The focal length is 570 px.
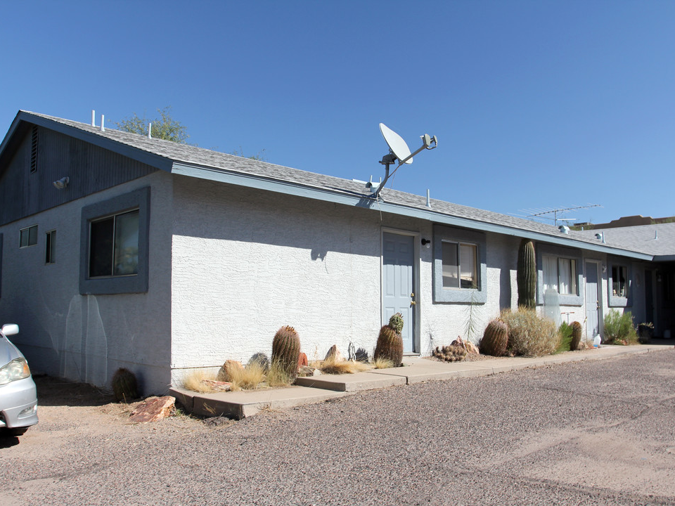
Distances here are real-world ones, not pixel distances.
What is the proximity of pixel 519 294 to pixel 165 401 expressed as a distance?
377 inches

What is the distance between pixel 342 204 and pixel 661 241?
1617 centimetres

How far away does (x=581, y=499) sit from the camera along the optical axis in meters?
3.86

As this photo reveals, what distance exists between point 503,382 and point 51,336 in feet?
26.6

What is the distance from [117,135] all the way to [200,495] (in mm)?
7534

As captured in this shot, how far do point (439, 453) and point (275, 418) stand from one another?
205cm

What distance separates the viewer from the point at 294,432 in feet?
19.0

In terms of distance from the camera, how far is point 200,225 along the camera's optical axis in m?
7.90

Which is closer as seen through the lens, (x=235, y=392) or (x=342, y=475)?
(x=342, y=475)

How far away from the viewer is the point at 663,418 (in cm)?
643

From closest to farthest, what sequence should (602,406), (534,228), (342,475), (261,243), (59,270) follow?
(342,475), (602,406), (261,243), (59,270), (534,228)

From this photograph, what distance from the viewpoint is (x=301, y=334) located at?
906 cm

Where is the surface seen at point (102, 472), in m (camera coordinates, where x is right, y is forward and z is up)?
(-1.93, 4.70, -1.81)

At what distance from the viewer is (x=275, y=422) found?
6.20m

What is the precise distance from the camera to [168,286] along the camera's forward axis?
7.54 m

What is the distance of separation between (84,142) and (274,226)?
3849mm

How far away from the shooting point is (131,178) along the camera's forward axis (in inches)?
335

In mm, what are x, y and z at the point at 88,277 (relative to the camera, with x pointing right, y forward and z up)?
(-4063, 9355, -408)

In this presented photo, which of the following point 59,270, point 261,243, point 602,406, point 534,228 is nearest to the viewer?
point 602,406

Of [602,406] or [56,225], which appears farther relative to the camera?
[56,225]

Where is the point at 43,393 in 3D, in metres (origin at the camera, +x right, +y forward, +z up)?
(-4.53, 8.84, -2.18)

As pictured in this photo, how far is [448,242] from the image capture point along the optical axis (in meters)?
12.3

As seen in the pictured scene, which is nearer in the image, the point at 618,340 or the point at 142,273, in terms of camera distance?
the point at 142,273
